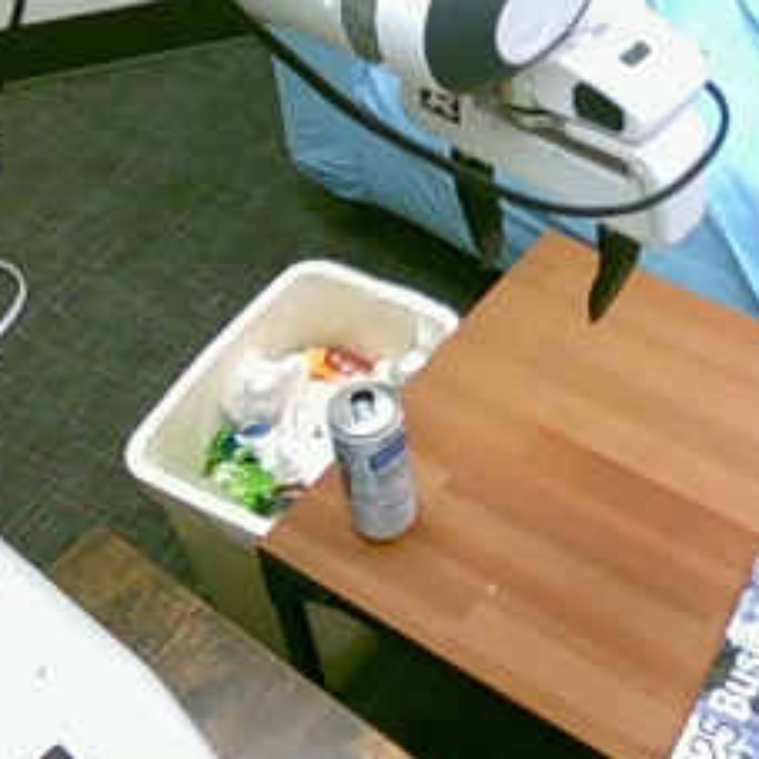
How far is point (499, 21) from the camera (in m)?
0.564
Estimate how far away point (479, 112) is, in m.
0.763
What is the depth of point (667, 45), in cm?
69.0
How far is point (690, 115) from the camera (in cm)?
69.8
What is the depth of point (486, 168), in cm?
80.5
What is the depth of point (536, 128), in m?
0.742
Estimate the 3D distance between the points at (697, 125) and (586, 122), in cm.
5.9
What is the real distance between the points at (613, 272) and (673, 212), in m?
0.089
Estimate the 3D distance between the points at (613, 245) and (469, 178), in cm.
10.9
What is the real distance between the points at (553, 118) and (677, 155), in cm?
7.9
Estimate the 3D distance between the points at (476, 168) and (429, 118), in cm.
4.2
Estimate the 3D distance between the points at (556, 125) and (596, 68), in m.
0.066
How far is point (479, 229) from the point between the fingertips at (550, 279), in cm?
5.5
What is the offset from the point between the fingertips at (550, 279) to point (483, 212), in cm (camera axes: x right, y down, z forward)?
-4.3, -4.2, -1.7
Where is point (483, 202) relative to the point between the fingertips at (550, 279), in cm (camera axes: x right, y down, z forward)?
-4.2, -4.7, -2.4
